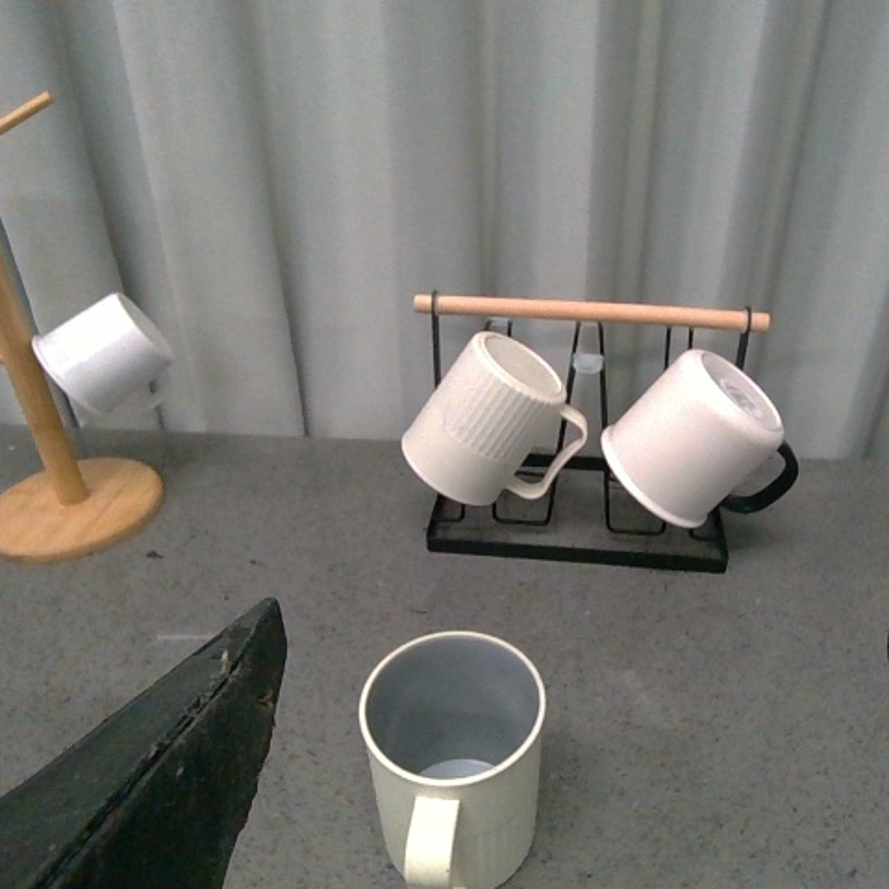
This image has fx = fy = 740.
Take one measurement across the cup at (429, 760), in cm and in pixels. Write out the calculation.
Actual size ≈ 7.1 cm
Opposite edges: (371, 760), (539, 760)
Size in the image = 539 − 371 = 168 px
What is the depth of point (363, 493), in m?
0.624
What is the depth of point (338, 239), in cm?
60.9
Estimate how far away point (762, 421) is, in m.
0.463
